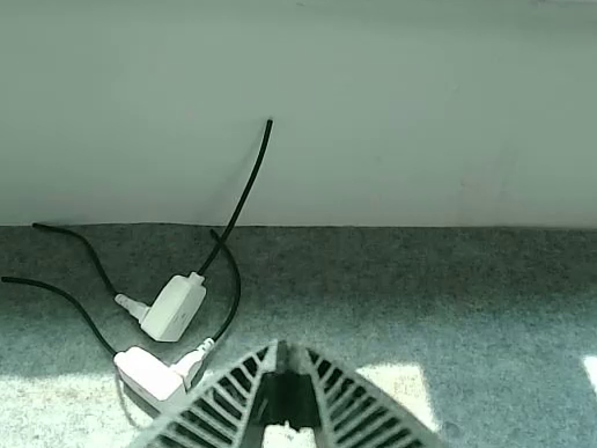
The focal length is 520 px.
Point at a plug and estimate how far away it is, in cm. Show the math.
Pixel: (164, 321)
Edges: (160, 292), (175, 340)
Size in the image = √((175 - 160)² + (340 - 292)²) = 50 px
Physical size ≈ 4.0 cm
Depth = focal length · physical size / size in the image = 520 · 4.0 / 50 = 41.6 cm
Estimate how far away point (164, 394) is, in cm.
35.9
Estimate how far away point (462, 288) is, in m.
0.472
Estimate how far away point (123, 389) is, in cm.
38.8
